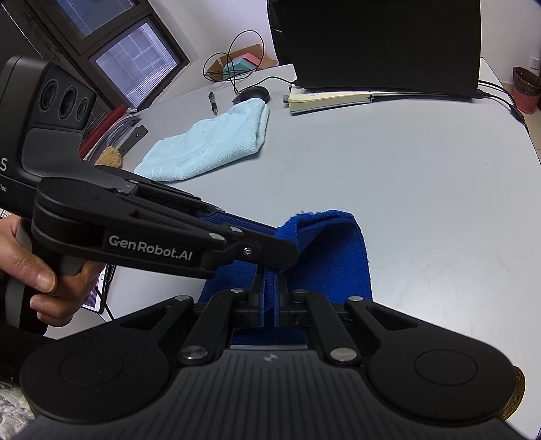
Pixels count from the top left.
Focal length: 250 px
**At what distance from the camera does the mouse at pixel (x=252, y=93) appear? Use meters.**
0.487 m.

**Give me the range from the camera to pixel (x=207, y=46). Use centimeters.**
It's 153.7 cm away.

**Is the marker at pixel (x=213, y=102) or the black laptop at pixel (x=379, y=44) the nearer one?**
The black laptop is closer to the camera.

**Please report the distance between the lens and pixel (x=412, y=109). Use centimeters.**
I'd say 32.1 cm.

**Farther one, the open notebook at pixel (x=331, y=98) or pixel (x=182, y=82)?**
The more distant is pixel (x=182, y=82).

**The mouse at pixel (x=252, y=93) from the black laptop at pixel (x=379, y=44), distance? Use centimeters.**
About 28.7 cm apart.

